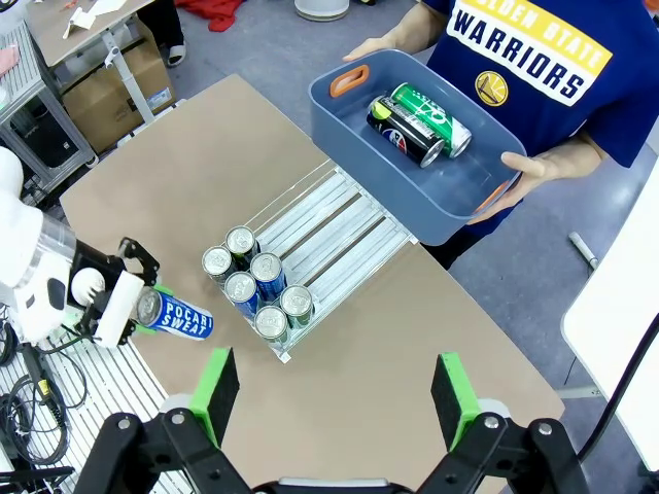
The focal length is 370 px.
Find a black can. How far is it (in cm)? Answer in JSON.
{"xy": [387, 117], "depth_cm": 50.3}
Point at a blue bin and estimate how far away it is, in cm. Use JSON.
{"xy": [451, 189], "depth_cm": 52.6}
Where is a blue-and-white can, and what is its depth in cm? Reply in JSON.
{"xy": [161, 311], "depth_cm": 44.7}
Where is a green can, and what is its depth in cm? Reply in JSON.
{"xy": [426, 110], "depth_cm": 50.4}
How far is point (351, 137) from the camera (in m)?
0.454
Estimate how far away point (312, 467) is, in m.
0.616
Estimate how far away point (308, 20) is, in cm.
225.0
